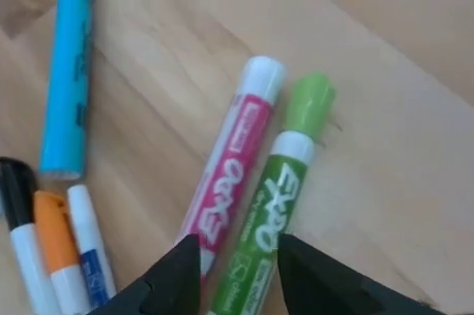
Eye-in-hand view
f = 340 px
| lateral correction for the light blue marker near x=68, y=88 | Left |
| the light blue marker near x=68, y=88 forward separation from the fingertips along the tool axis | 6.5 cm |
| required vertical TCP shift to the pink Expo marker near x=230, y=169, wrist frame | 1.6 cm up |
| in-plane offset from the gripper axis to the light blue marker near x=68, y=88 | 7.5 cm left, 4.5 cm up |
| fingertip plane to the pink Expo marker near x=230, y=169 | 2.9 cm |
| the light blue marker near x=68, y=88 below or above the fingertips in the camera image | Above |
